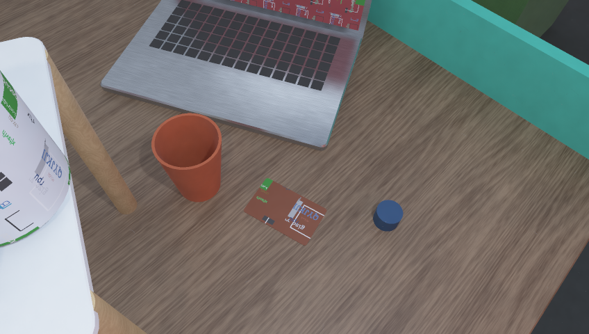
The range from the camera to the cylinder @ (387, 215) is 49 cm.
Of the card @ (285, 211) and the laptop @ (247, 63), the camera is farther from the laptop.
Between the spot at (335, 56) and the cup @ (188, 150), the one lying at greater depth is the spot at (335, 56).
The estimated depth of the spot at (339, 98) from the camera is 59 cm.
